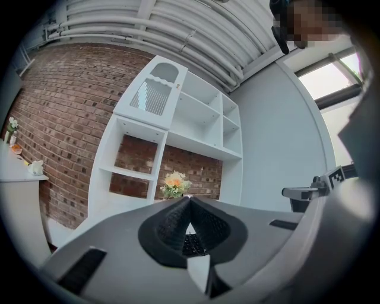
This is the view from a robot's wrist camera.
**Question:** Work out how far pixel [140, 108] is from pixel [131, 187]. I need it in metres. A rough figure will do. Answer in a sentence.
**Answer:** The vector from pixel [140, 108] to pixel [131, 187] has a length of 0.54 m.

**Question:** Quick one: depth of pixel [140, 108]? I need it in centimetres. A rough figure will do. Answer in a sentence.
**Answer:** The distance from the camera to pixel [140, 108] is 39 cm.

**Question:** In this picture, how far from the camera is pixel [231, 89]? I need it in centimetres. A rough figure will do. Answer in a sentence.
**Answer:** The distance from the camera to pixel [231, 89] is 134 cm.

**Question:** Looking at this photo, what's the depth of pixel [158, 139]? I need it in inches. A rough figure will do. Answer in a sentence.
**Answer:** The camera sees pixel [158, 139] at a depth of 21 in.

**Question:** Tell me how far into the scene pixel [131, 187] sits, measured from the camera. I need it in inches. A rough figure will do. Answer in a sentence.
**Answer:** The z-distance from the camera to pixel [131, 187] is 22 in.

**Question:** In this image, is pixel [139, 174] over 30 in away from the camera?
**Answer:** no

